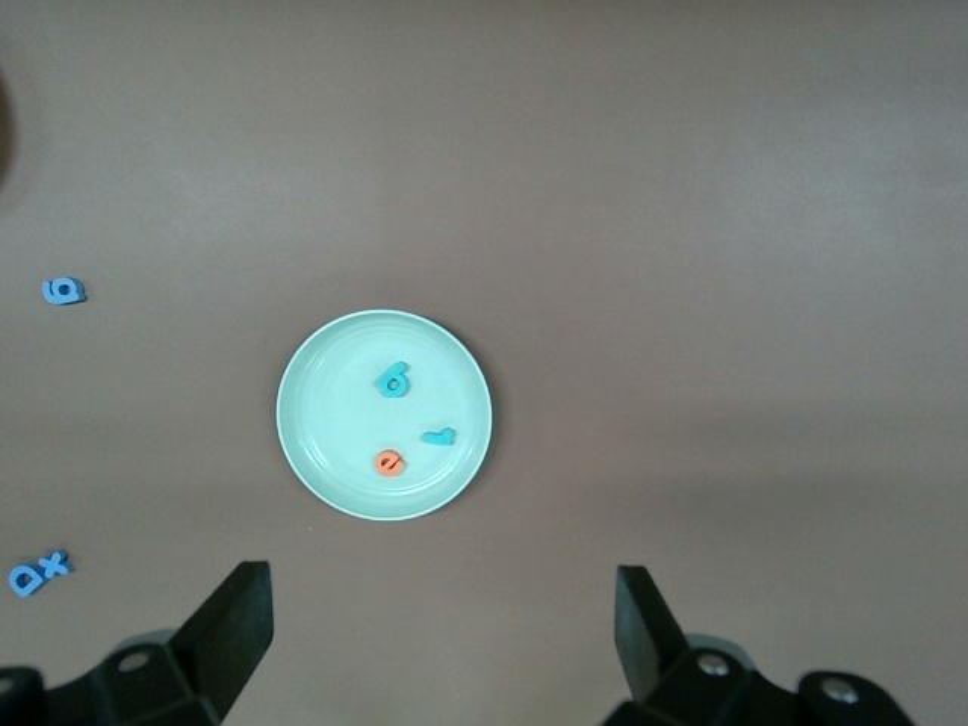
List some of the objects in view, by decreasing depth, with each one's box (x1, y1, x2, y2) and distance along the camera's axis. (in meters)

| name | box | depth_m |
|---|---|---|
| blue plastic letter | [38, 551, 74, 579] | 0.587 |
| mint green plate | [277, 310, 492, 520] | 0.557 |
| blue plastic letter | [422, 428, 455, 446] | 0.554 |
| blue plastic letter | [42, 277, 86, 306] | 0.550 |
| blue plastic letter | [375, 361, 410, 398] | 0.549 |

